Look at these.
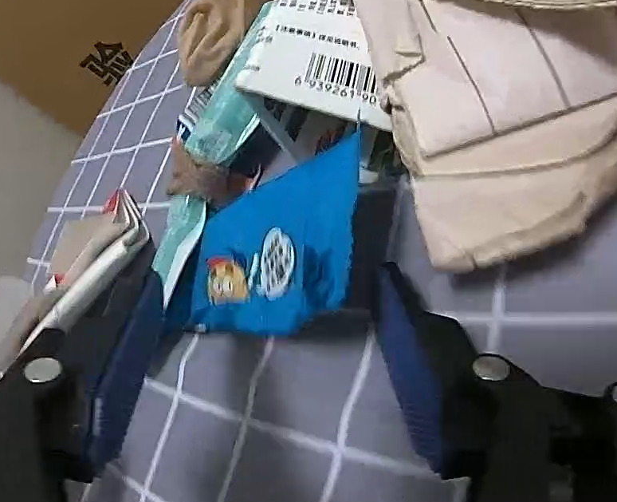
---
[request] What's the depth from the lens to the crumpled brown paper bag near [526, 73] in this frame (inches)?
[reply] 3.8
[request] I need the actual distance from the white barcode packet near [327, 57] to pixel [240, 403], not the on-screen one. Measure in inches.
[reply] 4.0
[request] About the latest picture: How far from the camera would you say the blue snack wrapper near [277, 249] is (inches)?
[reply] 5.1
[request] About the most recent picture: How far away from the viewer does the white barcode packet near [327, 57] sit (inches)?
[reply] 4.6
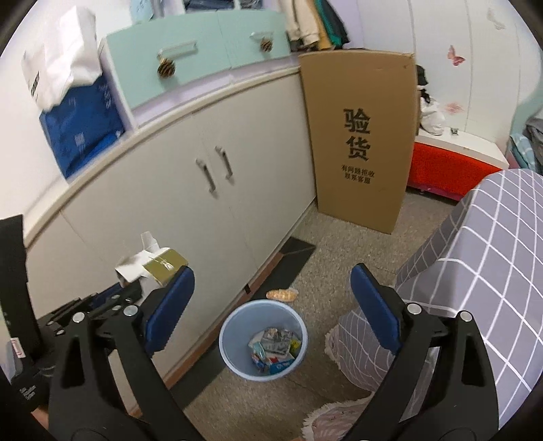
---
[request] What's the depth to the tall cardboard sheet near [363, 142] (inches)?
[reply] 29.5
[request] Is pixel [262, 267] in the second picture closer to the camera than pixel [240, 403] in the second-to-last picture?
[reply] No
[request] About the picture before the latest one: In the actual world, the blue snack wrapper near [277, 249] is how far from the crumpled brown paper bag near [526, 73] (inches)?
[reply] 3.0
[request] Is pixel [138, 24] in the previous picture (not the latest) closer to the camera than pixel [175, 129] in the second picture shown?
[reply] No
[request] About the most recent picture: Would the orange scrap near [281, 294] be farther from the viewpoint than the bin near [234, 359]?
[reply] Yes
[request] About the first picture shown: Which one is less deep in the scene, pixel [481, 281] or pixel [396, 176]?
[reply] pixel [481, 281]
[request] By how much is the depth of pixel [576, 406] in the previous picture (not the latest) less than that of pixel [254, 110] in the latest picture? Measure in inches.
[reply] 20.9
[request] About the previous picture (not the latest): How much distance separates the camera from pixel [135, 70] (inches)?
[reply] 12.6
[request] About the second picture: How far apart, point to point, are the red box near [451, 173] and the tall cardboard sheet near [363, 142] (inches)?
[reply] 25.2
